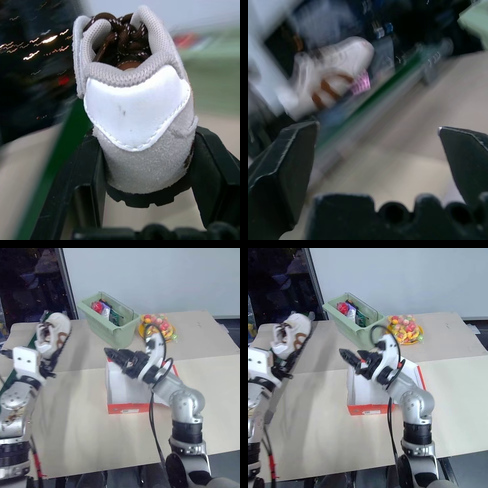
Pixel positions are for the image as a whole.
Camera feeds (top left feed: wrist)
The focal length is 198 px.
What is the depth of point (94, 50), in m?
0.08
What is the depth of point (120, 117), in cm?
6.5
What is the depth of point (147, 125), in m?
0.07
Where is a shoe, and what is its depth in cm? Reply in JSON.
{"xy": [134, 120], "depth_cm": 6.4}
